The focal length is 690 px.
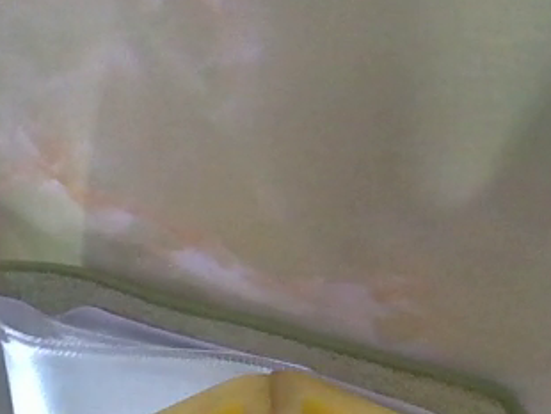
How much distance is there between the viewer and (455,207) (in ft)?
0.280

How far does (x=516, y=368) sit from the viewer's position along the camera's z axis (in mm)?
87

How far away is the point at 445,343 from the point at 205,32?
54 millimetres

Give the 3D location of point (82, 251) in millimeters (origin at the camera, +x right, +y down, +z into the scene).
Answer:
(-34, 8, 123)

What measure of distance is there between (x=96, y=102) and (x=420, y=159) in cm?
5.6

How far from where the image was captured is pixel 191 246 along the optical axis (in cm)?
10.9

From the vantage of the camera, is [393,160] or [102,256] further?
[102,256]

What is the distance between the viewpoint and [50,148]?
0.121 m

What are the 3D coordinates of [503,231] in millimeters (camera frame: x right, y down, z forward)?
(27, 3, 83)

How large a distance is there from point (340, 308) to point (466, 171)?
27mm

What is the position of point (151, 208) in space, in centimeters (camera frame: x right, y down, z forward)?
(-2.0, 0.0, 11.2)

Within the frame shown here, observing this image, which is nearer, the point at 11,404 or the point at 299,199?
the point at 299,199

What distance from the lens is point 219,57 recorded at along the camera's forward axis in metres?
0.098

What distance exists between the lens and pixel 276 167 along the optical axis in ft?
0.320

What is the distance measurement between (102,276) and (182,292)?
0.018 metres

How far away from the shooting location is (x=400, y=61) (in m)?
0.084

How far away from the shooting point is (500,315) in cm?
8.6

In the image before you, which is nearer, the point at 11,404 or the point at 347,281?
the point at 347,281

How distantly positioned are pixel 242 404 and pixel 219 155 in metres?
0.036

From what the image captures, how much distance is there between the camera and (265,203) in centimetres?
10.0

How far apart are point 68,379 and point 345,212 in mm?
56
